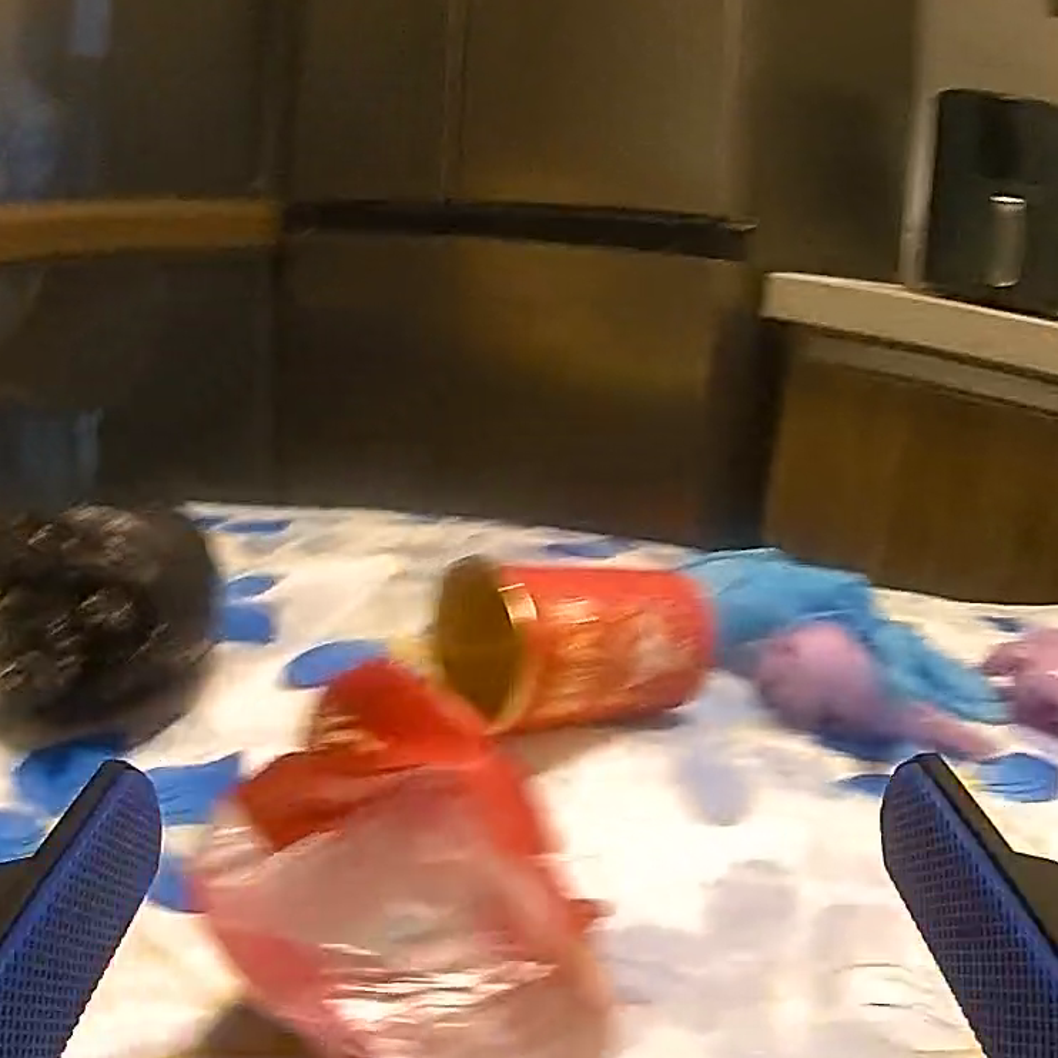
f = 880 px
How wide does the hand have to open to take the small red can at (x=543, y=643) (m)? 0.052 m
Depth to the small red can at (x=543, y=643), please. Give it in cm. 26.6 cm
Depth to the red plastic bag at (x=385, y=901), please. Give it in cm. 14.1 cm
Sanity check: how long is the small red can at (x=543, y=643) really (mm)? 102 mm
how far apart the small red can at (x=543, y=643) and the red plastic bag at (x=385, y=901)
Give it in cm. 13.2 cm
